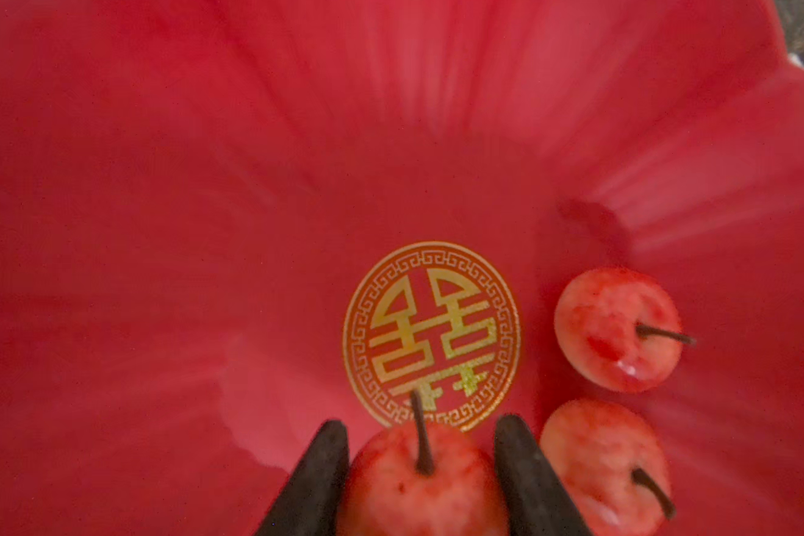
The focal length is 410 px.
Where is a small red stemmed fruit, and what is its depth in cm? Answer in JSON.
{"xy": [421, 510], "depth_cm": 7.5}
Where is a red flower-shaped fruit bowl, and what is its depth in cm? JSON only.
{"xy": [242, 172], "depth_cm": 12.4}
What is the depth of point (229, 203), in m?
0.12
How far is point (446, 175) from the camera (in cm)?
14.3
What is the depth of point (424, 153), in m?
0.14
